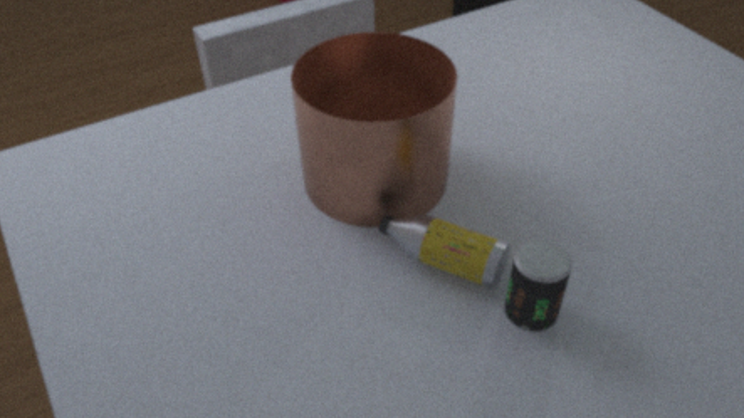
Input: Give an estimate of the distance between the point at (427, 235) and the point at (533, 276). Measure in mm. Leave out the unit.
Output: 179
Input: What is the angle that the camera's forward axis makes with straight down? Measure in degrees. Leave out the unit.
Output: 47
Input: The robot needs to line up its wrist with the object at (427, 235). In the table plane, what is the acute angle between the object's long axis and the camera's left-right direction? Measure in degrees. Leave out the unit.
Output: 28
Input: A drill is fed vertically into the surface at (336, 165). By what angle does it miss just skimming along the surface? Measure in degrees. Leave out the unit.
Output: 1
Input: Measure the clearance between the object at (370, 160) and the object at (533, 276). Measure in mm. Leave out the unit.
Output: 204
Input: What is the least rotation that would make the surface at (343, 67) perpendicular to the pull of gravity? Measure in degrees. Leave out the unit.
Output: 90
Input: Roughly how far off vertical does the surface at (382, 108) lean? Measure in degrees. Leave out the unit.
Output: 1
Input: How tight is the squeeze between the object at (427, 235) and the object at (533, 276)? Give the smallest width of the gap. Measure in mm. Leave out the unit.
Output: 23
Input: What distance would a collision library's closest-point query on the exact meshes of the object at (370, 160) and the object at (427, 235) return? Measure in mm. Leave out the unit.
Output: 13
